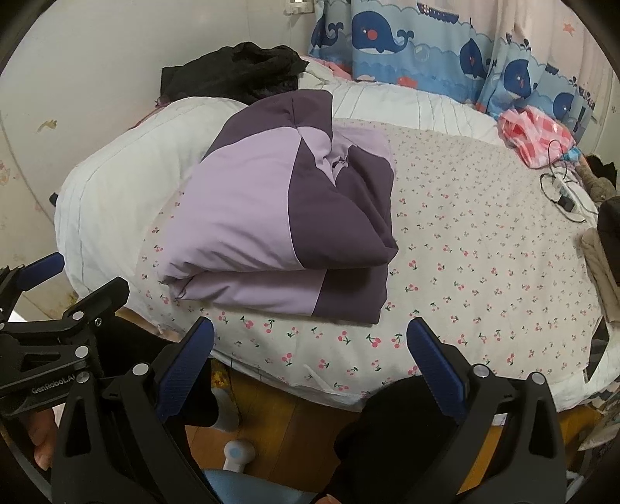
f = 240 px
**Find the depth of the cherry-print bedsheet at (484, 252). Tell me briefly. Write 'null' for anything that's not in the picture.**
Roughly 339 mm.

